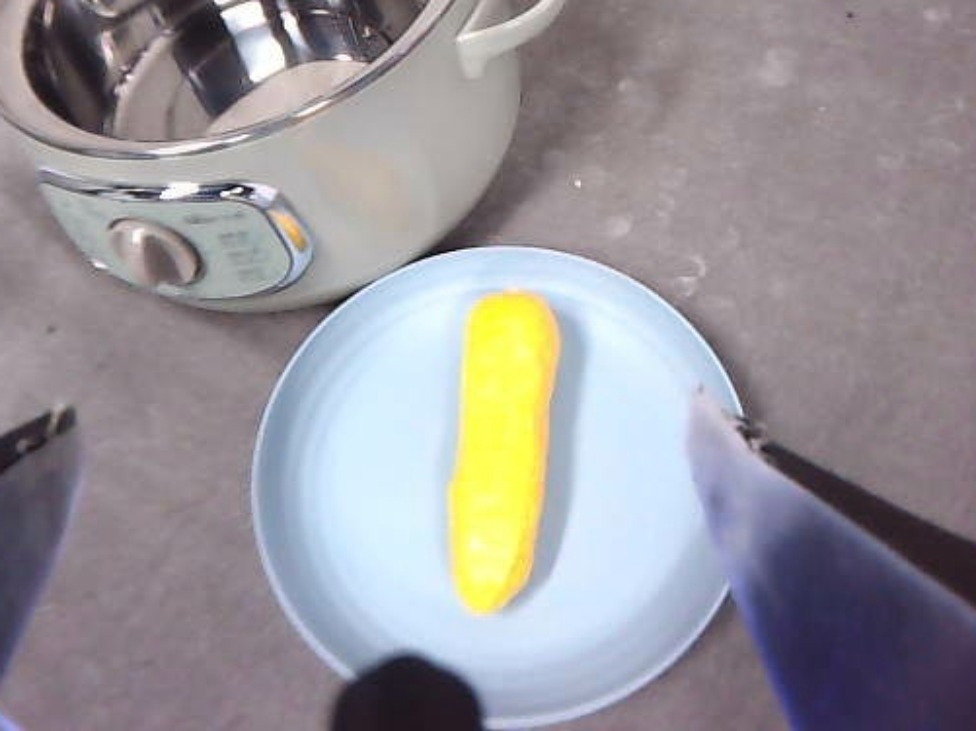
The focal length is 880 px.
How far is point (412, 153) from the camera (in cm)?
37.2
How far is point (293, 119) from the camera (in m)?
0.33
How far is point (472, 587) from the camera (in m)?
0.33
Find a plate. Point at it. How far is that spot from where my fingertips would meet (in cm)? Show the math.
Where the fingertips would meet: pixel (392, 430), depth ≈ 13.4 cm
Plate: pixel (361, 519), depth ≈ 37.1 cm
Ahead = object depth − fingertip depth = 37.1 − 13.4 = 23.7 cm
Right of the fingertips ≈ -1.3 cm
Down from the fingertips ≈ 8.3 cm
Straight-line distance = √(ahead² + right² + down²) = √(23.7² + (-1.3)² + 8.3²) = 25.1 cm
